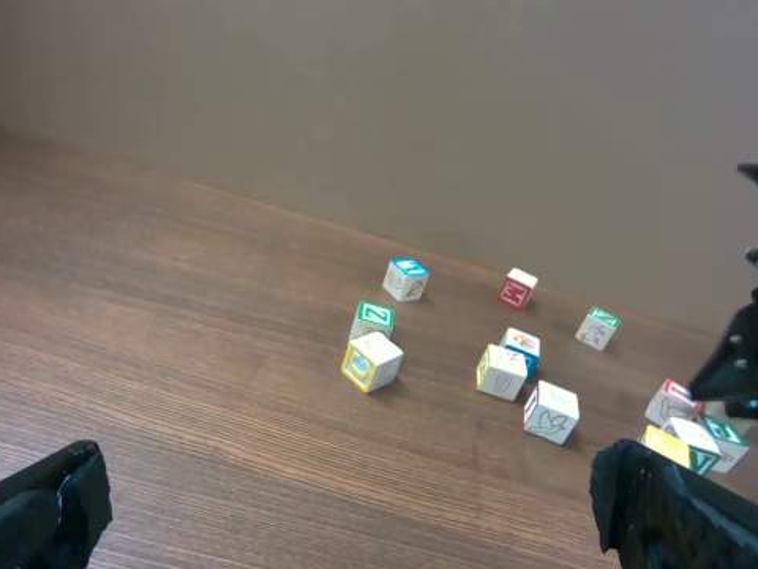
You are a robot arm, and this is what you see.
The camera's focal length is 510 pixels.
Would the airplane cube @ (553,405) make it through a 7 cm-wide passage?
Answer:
yep
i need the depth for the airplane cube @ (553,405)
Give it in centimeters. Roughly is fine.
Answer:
37 cm
